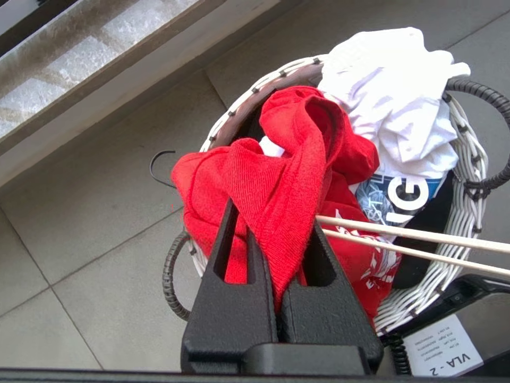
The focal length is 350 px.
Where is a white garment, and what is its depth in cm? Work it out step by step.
Position in the image: (384, 76)
Edge pixels: (380, 174), (401, 28)
Apparent size = √((401 - 380)² + (174 - 28)²) = 148 px
Physical size ≈ 16.9 cm
Distance from the camera = focal length · physical size / apparent size = 350 · 16.9 / 148 = 40.0 cm
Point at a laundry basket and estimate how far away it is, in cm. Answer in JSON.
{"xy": [408, 301], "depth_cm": 45.6}
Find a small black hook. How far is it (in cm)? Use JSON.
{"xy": [158, 153], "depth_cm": 79.7}
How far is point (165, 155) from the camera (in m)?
0.81
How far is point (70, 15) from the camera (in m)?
0.51
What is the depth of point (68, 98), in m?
0.53
